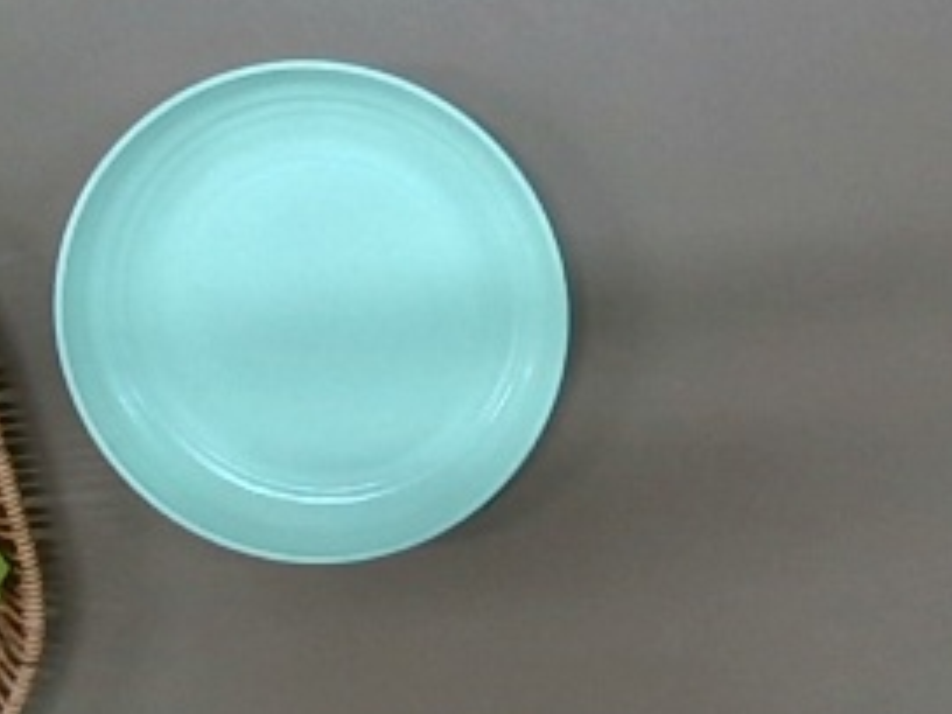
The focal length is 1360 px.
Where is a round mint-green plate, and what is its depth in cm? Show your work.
Position in the image: (316, 309)
Endpoints: (129, 129), (495, 495)
Span in the image = sqrt((495 - 129)^2 + (495 - 129)^2) = 518 px
Real span ≈ 19.9 cm
Depth = focal length * real span / span in the image = 1360 * 19.9 / 518 = 52.2 cm
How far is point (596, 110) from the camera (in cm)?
52.9
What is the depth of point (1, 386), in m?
0.551
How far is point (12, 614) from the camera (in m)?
0.542
